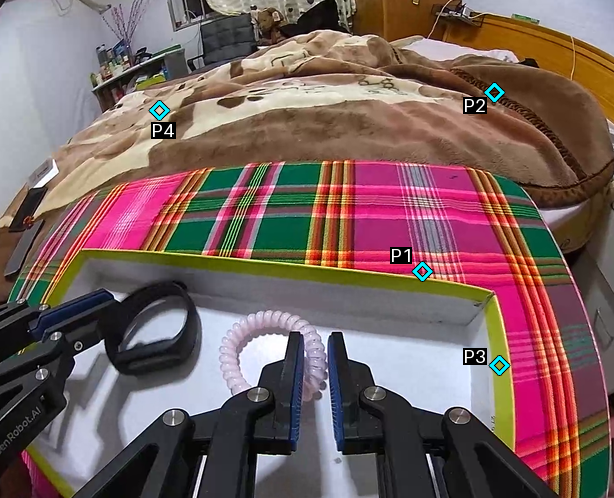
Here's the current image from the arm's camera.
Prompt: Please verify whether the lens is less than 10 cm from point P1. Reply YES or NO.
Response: NO

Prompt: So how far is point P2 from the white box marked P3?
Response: 74.5 cm

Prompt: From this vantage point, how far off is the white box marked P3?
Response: 8.7 cm

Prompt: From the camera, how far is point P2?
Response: 50.3 cm

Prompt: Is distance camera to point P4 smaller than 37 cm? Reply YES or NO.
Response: NO

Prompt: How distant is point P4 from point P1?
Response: 87.3 cm

